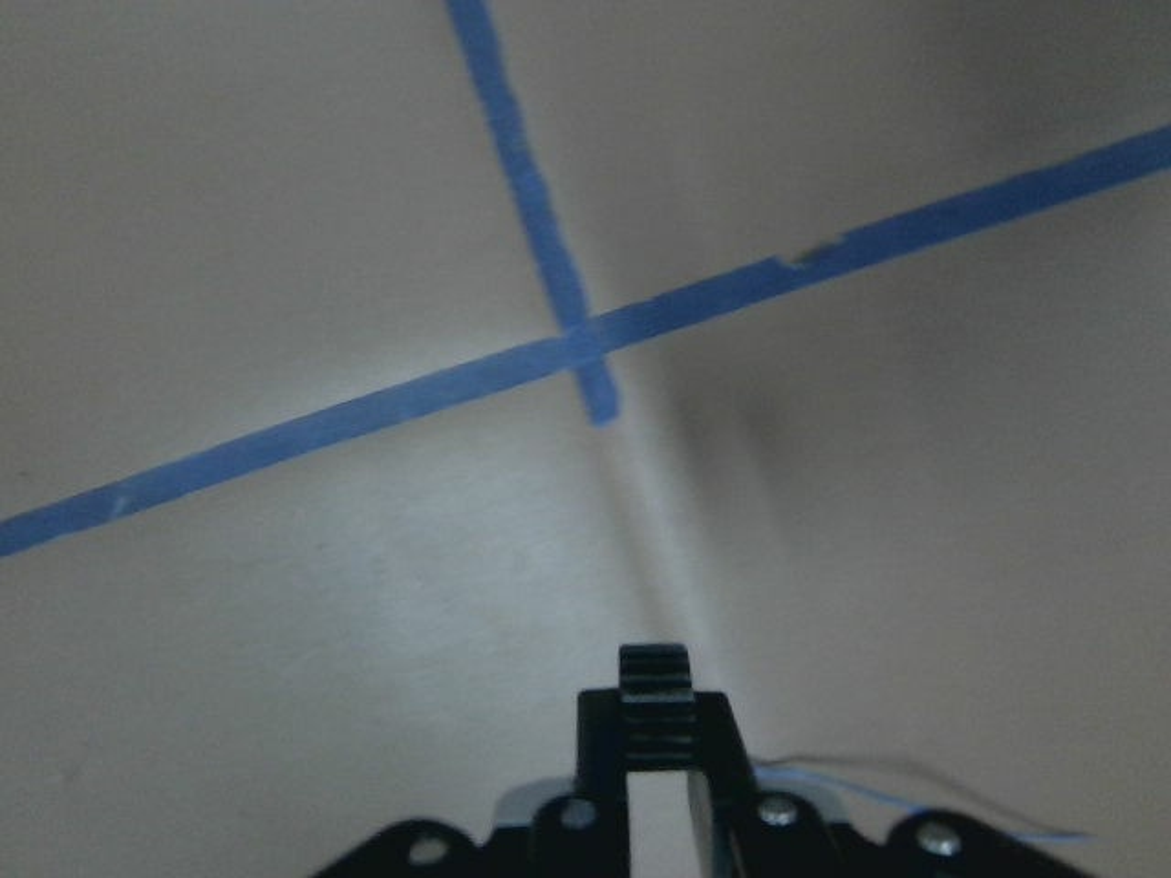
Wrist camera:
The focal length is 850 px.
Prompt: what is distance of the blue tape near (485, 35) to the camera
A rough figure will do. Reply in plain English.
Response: From the viewpoint of this photo, the blue tape near (485, 35) is 216 millimeters away.

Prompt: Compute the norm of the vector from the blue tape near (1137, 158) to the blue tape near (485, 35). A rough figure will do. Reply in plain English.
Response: The distance of the blue tape near (1137, 158) from the blue tape near (485, 35) is about 165 millimeters.

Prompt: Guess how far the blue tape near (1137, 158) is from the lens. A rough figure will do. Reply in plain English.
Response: Measured from the camera, the blue tape near (1137, 158) is 208 millimeters away.

